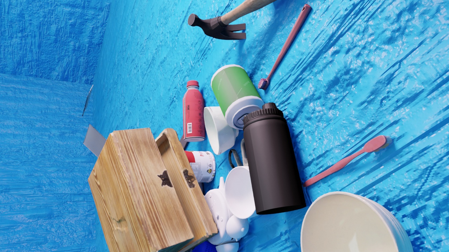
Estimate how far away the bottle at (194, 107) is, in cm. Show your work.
Edges: (192, 80), (194, 142)
Actual span across the line of sight ≈ 17.9 cm
Span in pixels = √((194 - 192)² + (142 - 80)²) = 62 px
Focal length ≈ 320 px
Depth = focal length · actual span / span in pixels = 320 · 17.9 / 62 = 92.4 cm
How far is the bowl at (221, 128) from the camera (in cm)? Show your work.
Edges: (206, 106), (224, 152)
Actual span across the line of sight ≈ 11.5 cm
Span in pixels = √((224 - 206)² + (152 - 106)²) = 49 px
Depth = focal length · actual span / span in pixels = 320 · 11.5 / 49 = 75.1 cm
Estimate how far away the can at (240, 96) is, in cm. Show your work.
Edges: (212, 76), (242, 129)
Actual span across the line of sight ≈ 13.4 cm
Span in pixels = √((242 - 212)² + (129 - 76)²) = 61 px
Depth = focal length · actual span / span in pixels = 320 · 13.4 / 61 = 70.3 cm
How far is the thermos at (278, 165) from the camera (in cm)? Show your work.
Edges: (265, 103), (286, 211)
Actual span across the line of sight ≈ 20.2 cm
Span in pixels = √((286 - 265)² + (211 - 103)²) = 110 px
Depth = focal length · actual span / span in pixels = 320 · 20.2 / 110 = 58.8 cm
